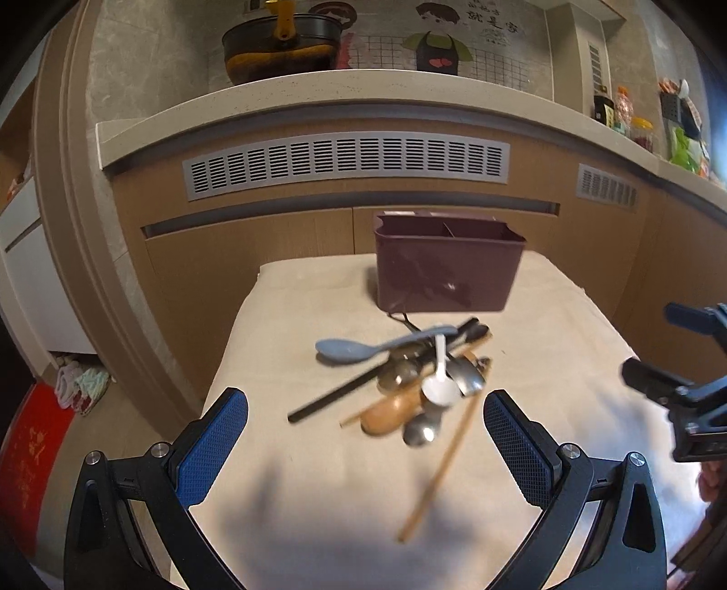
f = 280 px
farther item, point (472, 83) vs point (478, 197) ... point (478, 197)
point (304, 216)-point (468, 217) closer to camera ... point (468, 217)
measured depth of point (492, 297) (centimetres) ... 33.0
